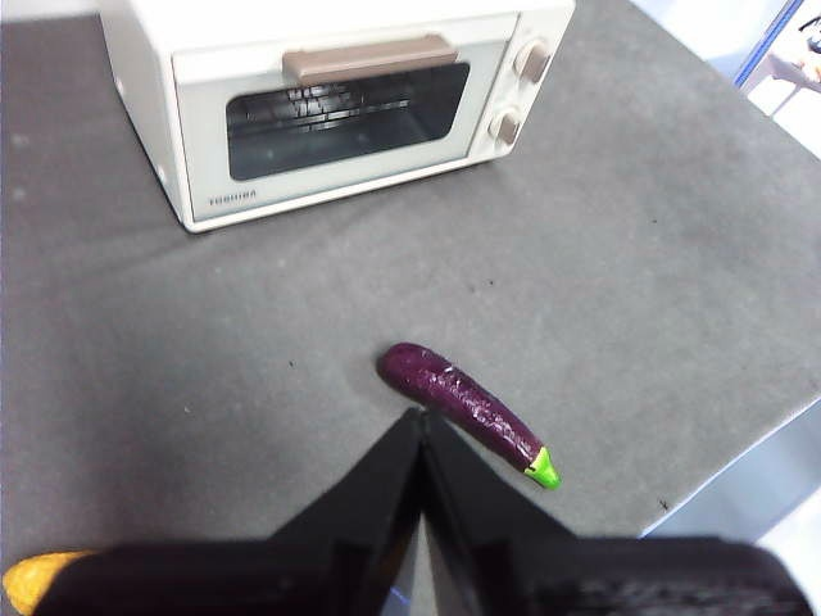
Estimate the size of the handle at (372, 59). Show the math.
Physical size ≈ 13.2 cm
Endpoints: (284, 70), (455, 50)
Size in the image = √((455 - 284)² + (70 - 50)²) = 172 px
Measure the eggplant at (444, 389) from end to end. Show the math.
Physical size ≈ 15.4 cm
Endpoints: (386, 352), (550, 458)
Size in the image = √((550 - 386)² + (458 - 352)²) = 195 px
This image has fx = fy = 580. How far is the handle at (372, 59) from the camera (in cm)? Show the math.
Distance = focal length × physical size / size in the image = 580 × 13.2 / 172 = 44.5 cm
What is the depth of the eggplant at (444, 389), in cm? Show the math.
Distance = focal length × physical size / size in the image = 580 × 15.4 / 195 = 45.8 cm
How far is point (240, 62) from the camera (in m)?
0.393
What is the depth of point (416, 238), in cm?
58.9
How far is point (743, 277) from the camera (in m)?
0.667
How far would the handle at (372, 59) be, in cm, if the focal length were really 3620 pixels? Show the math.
Distance = focal length × physical size / size in the image = 3620 × 13.2 / 172 = 277.8 cm
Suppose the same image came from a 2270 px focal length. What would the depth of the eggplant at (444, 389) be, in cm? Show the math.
Distance = focal length × physical size / size in the image = 2270 × 15.4 / 195 = 179.3 cm
